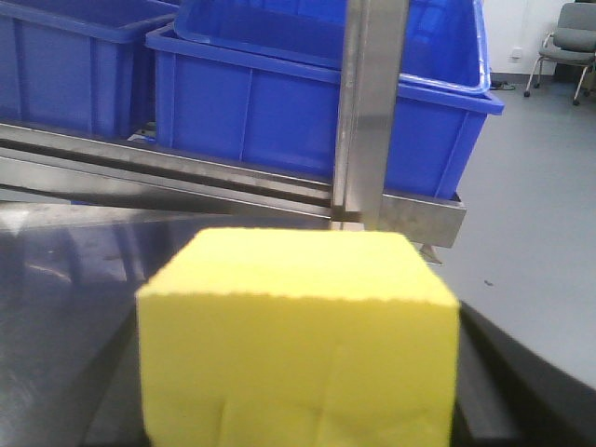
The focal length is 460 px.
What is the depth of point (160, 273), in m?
0.085
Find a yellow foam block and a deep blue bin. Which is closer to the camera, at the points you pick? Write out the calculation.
Yellow foam block: at (286, 337), depth ≈ 7.6 cm
Deep blue bin: at (77, 62), depth ≈ 60.9 cm
Depths: 7.6 < 60.9
Closer: yellow foam block
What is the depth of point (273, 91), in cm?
61.3
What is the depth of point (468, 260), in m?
1.903
